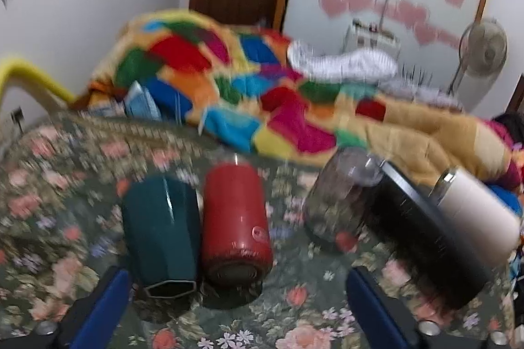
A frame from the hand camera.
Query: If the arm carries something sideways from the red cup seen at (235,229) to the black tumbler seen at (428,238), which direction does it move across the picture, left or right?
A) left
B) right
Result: B
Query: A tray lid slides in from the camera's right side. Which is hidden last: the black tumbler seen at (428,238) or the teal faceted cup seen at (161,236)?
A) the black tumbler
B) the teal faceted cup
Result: B
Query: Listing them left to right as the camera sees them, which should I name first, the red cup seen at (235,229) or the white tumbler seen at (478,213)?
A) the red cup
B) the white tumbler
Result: A
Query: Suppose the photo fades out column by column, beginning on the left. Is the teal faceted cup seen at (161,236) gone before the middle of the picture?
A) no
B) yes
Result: B
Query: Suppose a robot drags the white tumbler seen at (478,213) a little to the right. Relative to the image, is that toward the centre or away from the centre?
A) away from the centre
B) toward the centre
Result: A
